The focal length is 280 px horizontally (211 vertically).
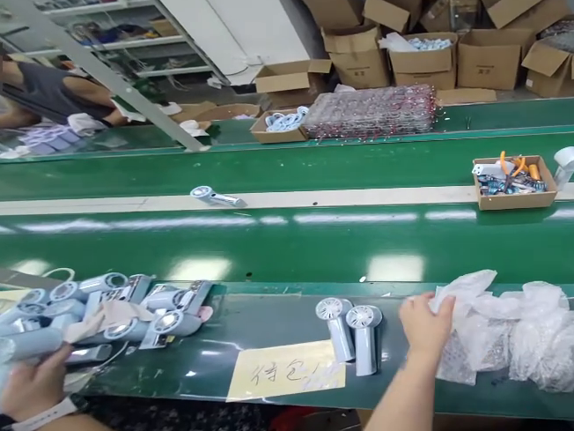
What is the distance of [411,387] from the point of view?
0.305 metres

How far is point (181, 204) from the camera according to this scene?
1.211 metres

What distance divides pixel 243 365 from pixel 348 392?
235 mm

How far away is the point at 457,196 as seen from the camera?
644 millimetres

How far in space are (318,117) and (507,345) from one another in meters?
1.106

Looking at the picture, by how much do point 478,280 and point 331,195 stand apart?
23.92 inches

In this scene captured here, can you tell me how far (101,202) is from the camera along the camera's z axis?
138.3cm

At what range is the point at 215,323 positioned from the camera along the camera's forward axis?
762 millimetres

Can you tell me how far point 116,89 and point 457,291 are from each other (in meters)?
1.334

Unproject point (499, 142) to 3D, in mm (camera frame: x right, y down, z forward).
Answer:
(720, -376, 824)

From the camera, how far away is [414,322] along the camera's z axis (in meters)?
0.378

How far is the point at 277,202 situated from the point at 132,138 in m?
1.264

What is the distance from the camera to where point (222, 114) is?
92.95 inches

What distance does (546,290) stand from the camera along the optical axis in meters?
0.375

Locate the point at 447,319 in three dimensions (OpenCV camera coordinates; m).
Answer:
(0.220, 0.212, 0.359)

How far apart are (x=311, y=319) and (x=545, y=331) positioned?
0.506 metres

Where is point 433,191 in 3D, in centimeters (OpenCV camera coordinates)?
(38.2, -9.6, 71.6)

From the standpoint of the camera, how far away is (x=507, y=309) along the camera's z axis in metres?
0.402
